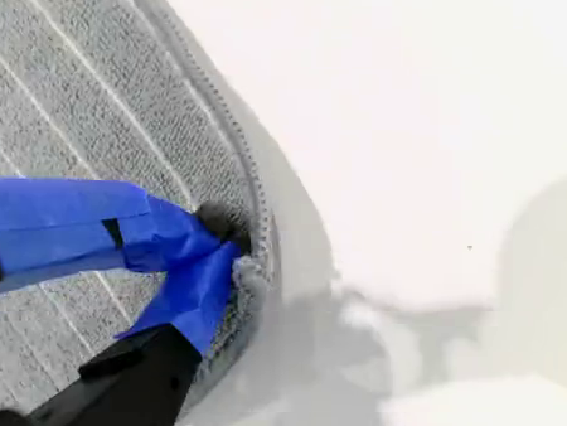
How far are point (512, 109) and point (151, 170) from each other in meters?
0.09

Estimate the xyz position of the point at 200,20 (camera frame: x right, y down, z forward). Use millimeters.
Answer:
(-23, -53, 155)

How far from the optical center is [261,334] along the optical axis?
0.566 feet

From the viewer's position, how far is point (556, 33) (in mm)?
118

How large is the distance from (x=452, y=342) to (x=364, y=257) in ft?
0.10

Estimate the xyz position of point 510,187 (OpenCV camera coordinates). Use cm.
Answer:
(5.2, -0.6, 13.0)

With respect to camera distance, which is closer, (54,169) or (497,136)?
(497,136)

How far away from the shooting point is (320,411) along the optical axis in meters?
0.17

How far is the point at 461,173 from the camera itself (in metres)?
0.13

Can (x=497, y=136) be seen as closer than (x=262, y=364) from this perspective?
Yes

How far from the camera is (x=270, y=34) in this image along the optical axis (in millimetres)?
147

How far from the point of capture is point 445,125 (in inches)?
5.24

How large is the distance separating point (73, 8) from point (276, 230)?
86 millimetres

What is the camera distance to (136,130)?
15.5 cm

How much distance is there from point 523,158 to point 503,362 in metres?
0.05

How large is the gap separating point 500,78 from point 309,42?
1.85 inches

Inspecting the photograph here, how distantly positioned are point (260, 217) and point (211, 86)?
0.04 meters

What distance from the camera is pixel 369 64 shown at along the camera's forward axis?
0.451ft

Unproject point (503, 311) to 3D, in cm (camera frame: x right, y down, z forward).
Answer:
(5.2, 2.4, 13.8)

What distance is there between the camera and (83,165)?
0.16 meters
